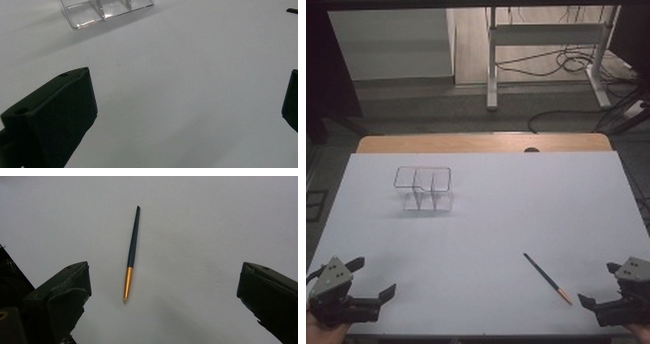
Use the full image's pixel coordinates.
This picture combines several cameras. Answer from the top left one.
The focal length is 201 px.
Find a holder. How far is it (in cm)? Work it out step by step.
Position in the image: (105, 3)
Endpoints: (61, 6), (147, 6)
Size in pixels = 147 - 61 = 86 px
Physical size ≈ 11.6 cm
Depth = focal length · physical size / size in pixels = 201 · 11.6 / 86 = 27.1 cm
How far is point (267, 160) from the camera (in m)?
0.176
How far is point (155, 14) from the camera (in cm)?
29.7
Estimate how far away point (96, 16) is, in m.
0.267
